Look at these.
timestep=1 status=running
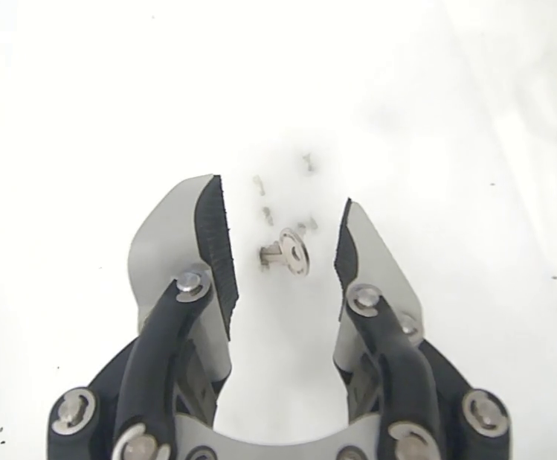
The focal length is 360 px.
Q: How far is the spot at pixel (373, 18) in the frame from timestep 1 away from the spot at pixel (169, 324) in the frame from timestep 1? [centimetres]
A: 14.8
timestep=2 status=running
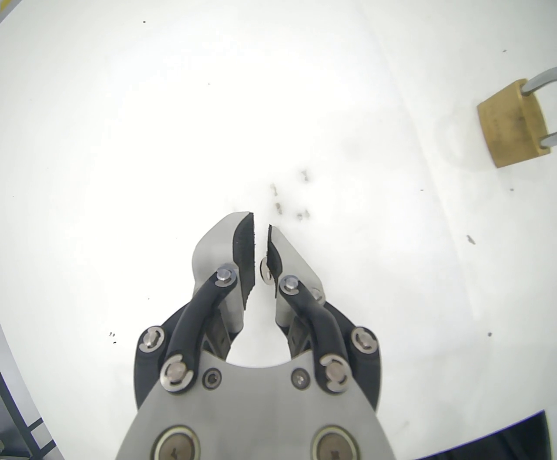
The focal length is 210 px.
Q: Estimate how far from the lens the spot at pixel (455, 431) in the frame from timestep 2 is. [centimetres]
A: 14.0
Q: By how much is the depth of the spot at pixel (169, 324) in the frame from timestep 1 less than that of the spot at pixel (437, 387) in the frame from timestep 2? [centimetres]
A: 5.8
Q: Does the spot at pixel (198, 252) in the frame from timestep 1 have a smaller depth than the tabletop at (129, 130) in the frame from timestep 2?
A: yes
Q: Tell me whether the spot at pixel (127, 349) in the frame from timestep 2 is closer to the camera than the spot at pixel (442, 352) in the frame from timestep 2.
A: no
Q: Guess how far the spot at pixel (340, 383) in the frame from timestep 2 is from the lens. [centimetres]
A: 5.5
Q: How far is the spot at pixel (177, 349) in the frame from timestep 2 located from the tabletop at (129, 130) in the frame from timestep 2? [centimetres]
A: 18.5
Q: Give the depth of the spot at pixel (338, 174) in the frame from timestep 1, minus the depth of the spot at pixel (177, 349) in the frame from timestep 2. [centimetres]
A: 9.1
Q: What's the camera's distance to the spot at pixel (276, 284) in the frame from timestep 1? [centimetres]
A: 16.1
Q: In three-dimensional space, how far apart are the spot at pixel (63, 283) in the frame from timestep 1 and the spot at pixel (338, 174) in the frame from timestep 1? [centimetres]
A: 14.6
